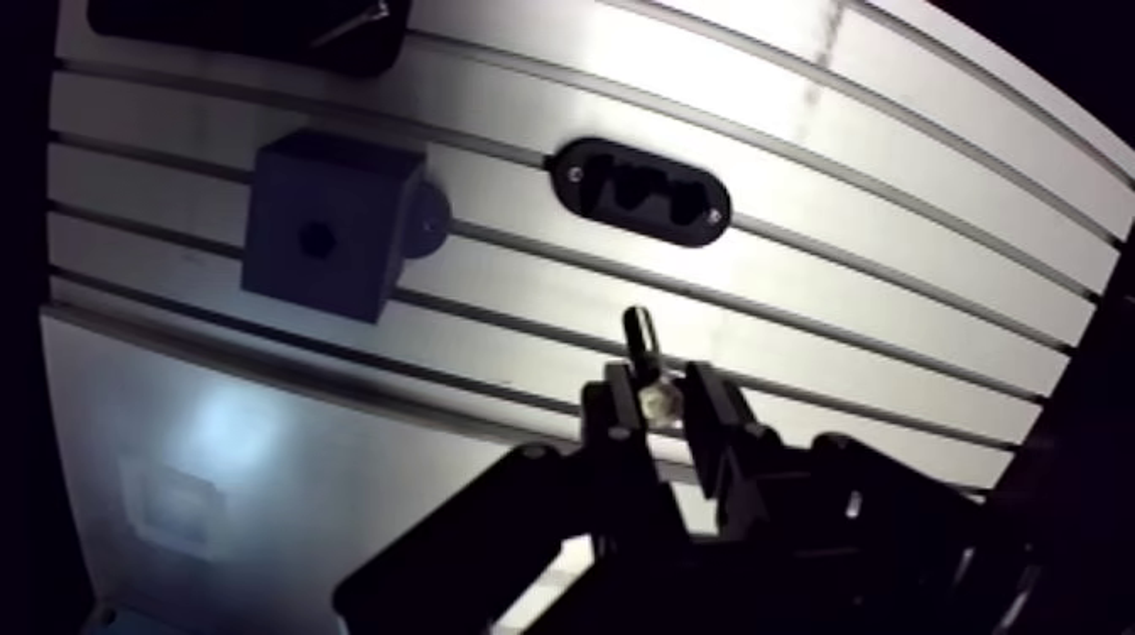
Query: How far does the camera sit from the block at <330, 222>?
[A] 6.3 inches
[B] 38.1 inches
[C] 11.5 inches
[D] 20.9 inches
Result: [C] 11.5 inches
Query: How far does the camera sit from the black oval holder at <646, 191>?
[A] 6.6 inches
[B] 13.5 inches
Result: [B] 13.5 inches
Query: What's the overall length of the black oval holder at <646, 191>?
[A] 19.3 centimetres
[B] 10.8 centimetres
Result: [B] 10.8 centimetres
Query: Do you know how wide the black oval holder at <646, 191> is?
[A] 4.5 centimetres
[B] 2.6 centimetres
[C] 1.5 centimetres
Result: [A] 4.5 centimetres
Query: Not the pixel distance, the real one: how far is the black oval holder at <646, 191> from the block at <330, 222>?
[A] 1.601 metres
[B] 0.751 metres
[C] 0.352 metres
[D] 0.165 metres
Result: [D] 0.165 metres
